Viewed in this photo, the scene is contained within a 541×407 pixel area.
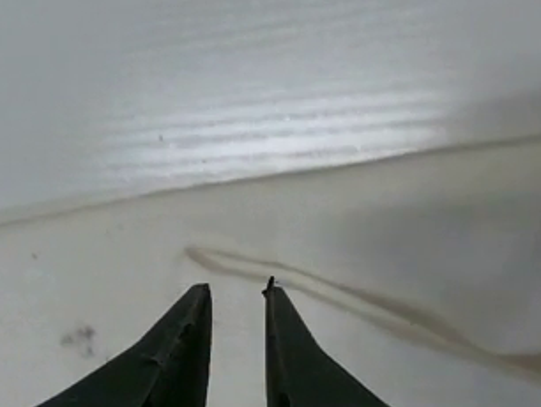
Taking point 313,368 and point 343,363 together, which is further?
point 343,363

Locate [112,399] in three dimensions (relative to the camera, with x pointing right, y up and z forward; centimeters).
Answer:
(-2.0, -2.4, 8.6)

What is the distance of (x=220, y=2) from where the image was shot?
203mm

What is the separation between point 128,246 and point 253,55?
7.6 cm

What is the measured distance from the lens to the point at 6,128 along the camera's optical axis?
24.0cm

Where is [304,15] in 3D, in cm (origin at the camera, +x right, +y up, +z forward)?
(1.0, 5.3, 19.5)

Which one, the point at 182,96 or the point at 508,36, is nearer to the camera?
the point at 508,36

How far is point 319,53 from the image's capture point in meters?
0.195

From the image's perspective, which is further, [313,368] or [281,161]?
[281,161]

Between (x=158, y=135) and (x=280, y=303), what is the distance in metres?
0.101

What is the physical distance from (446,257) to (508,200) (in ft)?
0.074

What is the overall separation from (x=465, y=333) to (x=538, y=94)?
0.222ft

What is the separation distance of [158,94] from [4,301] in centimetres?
10.1

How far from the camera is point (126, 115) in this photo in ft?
0.728

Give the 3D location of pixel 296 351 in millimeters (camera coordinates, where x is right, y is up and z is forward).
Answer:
(4, -22, 105)

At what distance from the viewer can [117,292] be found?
9.24 inches

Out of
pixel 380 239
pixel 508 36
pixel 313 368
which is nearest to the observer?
pixel 313 368

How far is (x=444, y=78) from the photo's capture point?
0.605ft

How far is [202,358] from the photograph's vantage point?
5.15 inches

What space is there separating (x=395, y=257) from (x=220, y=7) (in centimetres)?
8.8

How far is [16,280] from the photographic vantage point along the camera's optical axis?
250mm

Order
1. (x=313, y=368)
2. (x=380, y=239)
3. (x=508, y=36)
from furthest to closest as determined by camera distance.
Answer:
1. (x=380, y=239)
2. (x=508, y=36)
3. (x=313, y=368)

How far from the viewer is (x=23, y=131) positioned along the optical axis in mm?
238
